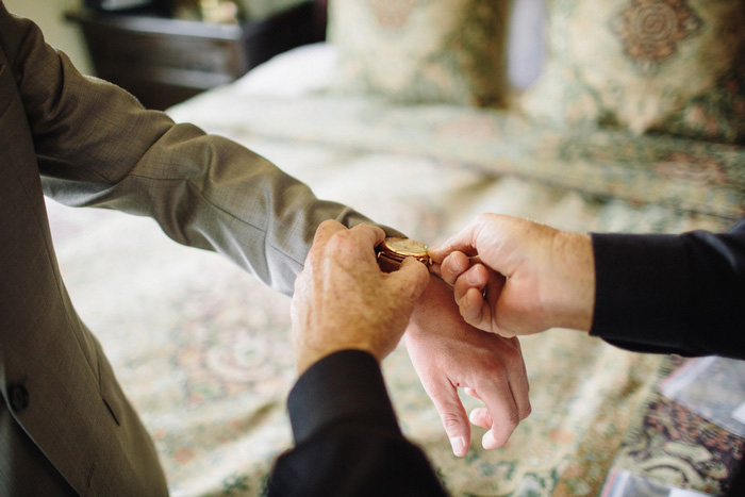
(1) How far is the black sleeve cuff at column 340, row 395 from where the picture was taken?
Solution: roughly 591 mm
(2) How far is the spot at pixel column 652, row 255 from where the picture was taken?
Solution: roughly 720 mm
(3) How far is the spot at pixel column 333, row 361 from where the picture was taken?
Solution: roughly 621 mm
(4) How far is the spot at pixel column 472, row 361 from where the picture was taken?
Solution: roughly 812 mm
(5) How far is the spot at pixel column 544, row 307 from where the picture was taken?
Solution: roughly 748 mm
